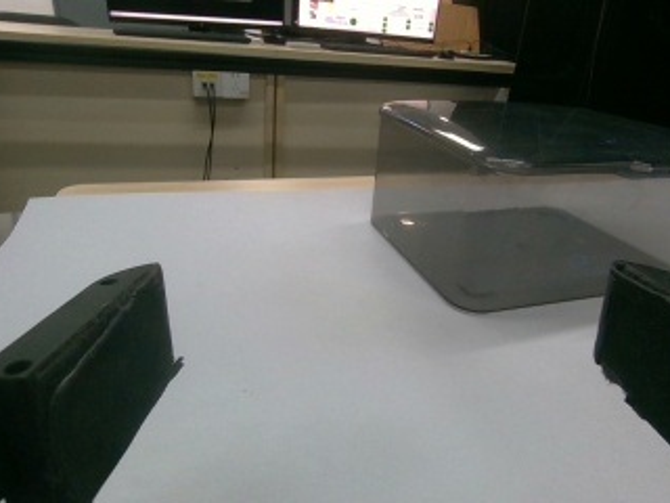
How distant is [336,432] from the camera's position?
0.658 feet

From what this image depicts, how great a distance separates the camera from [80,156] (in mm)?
1358

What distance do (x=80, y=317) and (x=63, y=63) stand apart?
4.767 feet

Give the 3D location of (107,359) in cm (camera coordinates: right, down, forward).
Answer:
(-3.5, 1.7, 7.0)

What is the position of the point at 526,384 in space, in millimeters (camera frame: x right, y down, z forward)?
(101, 70, 238)

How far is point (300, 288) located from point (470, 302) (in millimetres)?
111

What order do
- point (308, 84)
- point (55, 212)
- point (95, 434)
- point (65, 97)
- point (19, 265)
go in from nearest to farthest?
point (95, 434)
point (19, 265)
point (55, 212)
point (65, 97)
point (308, 84)

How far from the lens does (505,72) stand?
1.59m

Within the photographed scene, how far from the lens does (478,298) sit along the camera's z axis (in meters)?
0.29

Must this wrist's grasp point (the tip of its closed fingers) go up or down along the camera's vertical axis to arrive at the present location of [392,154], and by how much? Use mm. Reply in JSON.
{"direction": "up", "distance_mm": 83}

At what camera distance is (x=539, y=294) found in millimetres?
300

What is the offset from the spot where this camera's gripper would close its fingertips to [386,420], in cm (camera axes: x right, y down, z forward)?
(1.3, 7.0, 9.6)

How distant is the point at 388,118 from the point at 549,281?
16.8 cm

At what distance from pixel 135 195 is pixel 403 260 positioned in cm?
25.6

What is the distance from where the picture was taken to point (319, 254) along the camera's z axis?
0.35m

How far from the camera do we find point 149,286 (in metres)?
0.09

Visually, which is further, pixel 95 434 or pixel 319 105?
pixel 319 105

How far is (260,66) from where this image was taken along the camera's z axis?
139.5 cm

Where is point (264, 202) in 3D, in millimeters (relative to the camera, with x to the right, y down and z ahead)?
(-67, -47, 434)

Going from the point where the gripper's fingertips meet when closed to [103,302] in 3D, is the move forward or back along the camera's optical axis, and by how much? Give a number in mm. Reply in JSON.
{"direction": "back", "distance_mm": 39}

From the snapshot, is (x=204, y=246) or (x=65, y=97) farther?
(x=65, y=97)

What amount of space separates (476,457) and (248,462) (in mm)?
97

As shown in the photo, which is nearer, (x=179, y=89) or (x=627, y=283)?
(x=627, y=283)

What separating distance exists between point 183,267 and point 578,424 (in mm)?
255

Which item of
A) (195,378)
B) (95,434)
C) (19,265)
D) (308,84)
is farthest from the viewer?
(308,84)

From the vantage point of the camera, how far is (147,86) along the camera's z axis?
4.359 feet

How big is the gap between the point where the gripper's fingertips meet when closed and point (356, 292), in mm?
193
